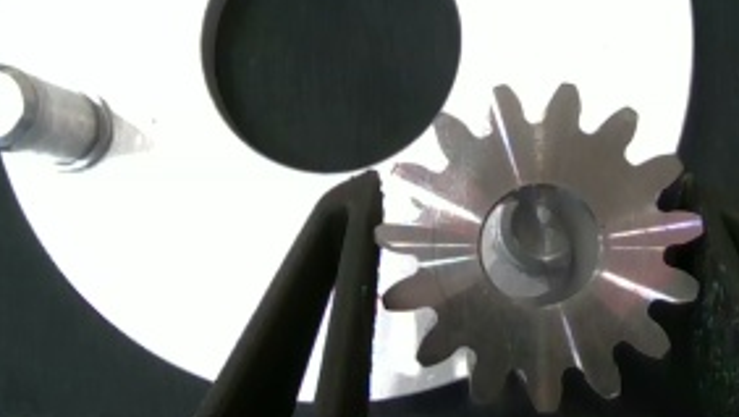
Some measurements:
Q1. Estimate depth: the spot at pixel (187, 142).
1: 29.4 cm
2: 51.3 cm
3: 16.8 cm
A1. 3

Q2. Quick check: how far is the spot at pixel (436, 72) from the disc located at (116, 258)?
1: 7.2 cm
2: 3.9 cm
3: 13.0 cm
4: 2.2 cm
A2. 1

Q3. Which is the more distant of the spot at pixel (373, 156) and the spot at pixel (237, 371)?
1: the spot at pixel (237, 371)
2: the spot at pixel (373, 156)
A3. 2

